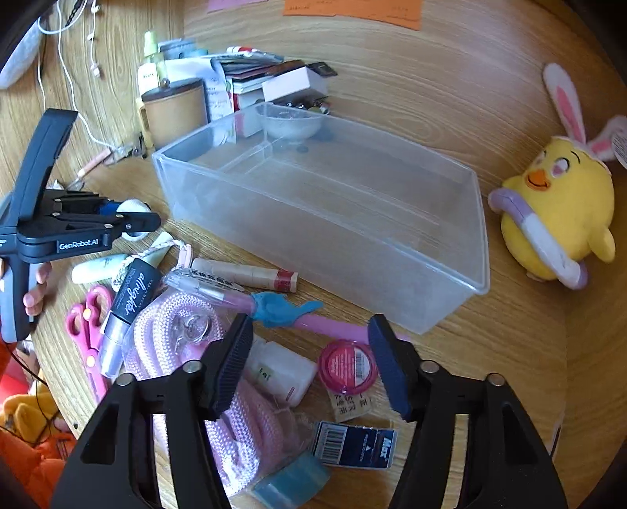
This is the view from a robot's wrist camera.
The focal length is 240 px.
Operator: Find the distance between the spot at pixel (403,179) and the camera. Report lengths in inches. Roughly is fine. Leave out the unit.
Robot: 10
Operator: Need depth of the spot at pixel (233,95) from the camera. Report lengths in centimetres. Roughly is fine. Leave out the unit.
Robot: 27
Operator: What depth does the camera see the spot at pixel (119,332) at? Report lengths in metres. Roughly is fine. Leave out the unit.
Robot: 0.12
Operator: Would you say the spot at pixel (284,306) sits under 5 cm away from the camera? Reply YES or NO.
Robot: NO
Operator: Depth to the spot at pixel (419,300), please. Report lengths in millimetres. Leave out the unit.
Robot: 136
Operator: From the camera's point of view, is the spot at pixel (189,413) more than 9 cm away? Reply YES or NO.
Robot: NO
